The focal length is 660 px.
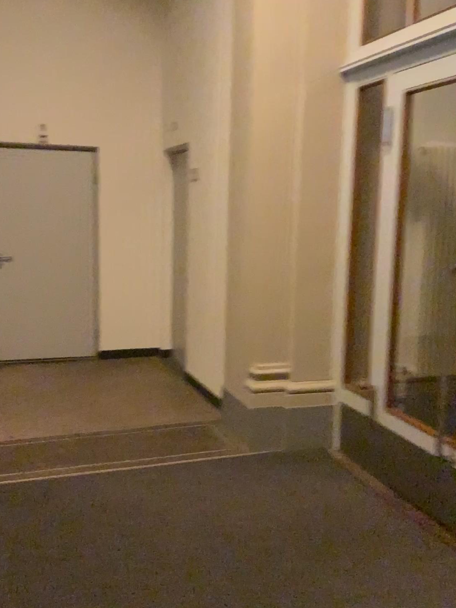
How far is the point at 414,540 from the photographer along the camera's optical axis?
3.02 m

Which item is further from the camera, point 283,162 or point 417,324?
point 417,324

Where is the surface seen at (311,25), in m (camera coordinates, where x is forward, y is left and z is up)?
(3.88, -0.49, 1.63)

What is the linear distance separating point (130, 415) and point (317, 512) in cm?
186

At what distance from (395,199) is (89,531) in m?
2.46

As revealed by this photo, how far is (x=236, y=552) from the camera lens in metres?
2.86

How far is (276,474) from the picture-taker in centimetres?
372

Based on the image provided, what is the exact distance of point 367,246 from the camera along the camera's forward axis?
4120 millimetres

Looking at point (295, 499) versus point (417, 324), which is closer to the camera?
point (295, 499)

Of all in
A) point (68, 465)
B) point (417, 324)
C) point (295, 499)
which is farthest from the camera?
point (417, 324)

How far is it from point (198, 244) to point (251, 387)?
1350 mm

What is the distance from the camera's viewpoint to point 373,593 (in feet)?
8.53

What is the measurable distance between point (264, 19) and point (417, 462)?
256 cm

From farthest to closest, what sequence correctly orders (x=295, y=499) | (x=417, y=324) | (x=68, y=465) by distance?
(x=417, y=324) → (x=68, y=465) → (x=295, y=499)

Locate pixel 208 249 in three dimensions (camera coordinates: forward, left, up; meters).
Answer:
(4.67, 0.14, 0.38)

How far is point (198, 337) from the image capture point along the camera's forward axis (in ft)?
16.4

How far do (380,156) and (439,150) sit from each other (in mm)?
551

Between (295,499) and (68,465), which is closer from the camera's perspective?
(295,499)

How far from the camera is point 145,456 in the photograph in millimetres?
3925

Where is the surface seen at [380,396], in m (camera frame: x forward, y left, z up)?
(3.87, -0.87, -0.53)

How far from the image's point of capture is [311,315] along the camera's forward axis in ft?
13.6

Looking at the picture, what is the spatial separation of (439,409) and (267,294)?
48.3 inches

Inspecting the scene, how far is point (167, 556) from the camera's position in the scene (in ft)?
9.23
